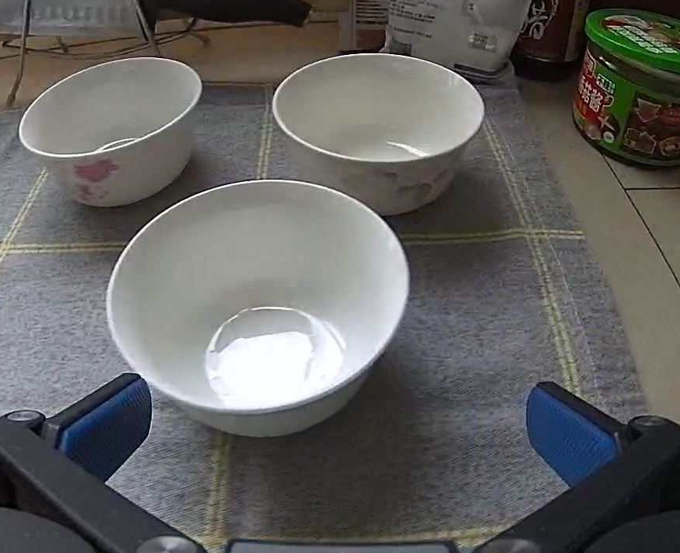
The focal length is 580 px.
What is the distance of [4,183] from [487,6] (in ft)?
1.138

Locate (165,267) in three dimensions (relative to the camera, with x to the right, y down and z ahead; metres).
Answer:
(-0.070, -0.003, 0.229)

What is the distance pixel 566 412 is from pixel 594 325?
16.3 centimetres

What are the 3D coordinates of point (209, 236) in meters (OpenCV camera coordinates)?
(-0.055, -0.017, 0.240)

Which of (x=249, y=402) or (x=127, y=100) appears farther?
(x=127, y=100)

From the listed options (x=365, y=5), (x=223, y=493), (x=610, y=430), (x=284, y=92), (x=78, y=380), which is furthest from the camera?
(x=365, y=5)

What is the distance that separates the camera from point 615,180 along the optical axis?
0.333 meters

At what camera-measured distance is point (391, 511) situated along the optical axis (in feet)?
0.654

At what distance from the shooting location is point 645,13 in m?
0.346

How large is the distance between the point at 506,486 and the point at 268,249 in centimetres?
13.8

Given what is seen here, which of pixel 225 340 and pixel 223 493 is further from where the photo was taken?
pixel 225 340

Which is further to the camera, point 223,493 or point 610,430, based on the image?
point 223,493

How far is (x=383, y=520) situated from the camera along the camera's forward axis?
0.197m

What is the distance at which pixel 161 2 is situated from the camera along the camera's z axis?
1.184 feet

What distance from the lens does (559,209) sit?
308 millimetres

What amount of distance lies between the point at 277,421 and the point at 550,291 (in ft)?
0.502

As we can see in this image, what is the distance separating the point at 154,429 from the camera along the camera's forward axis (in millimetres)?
222

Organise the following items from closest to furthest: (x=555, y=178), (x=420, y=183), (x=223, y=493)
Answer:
(x=223, y=493)
(x=420, y=183)
(x=555, y=178)

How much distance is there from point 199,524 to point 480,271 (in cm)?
17.3

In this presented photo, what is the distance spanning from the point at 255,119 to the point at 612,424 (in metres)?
0.325

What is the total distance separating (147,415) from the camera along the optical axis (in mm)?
124

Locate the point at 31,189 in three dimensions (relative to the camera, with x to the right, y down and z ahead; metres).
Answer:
(-0.194, -0.053, 0.328)

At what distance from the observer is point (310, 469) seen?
0.211 metres
